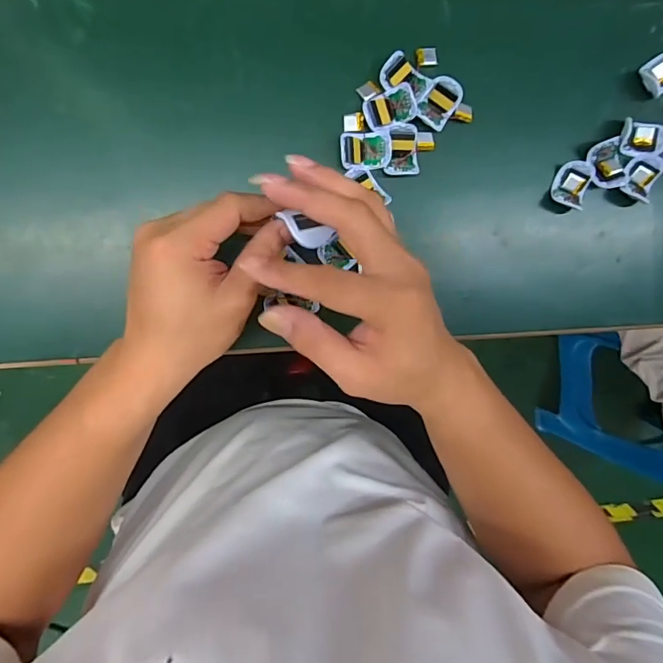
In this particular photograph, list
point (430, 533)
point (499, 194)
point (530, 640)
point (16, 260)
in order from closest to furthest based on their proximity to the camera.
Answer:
point (530, 640) < point (430, 533) < point (16, 260) < point (499, 194)

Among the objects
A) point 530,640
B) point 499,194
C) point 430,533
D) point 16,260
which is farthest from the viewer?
point 499,194

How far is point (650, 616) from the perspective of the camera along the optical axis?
310 mm

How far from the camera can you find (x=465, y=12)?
1.197 ft

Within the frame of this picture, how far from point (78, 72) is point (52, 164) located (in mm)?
75

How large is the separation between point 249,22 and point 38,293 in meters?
0.276

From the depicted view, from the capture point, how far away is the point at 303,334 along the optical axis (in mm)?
260

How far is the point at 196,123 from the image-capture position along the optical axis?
0.365 meters

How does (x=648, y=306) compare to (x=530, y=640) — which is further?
(x=648, y=306)

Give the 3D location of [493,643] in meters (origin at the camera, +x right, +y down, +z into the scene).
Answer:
(0.078, 0.145, 0.245)

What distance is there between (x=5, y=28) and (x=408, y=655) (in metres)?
0.483

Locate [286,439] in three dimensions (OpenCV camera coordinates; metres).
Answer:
(-0.039, 0.090, 0.429)

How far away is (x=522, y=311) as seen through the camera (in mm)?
421

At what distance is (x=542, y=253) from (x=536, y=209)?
41mm

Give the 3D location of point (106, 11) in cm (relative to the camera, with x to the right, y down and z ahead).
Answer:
(-17.7, -25.3, 33.7)

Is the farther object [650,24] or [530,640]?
[650,24]

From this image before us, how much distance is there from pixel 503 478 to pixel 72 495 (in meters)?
0.285

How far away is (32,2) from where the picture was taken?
12.95 inches

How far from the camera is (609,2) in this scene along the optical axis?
38.3 centimetres

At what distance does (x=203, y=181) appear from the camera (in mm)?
380

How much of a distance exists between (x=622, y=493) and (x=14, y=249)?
5.215ft

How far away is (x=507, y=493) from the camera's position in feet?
1.164

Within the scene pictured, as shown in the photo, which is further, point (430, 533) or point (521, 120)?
point (521, 120)
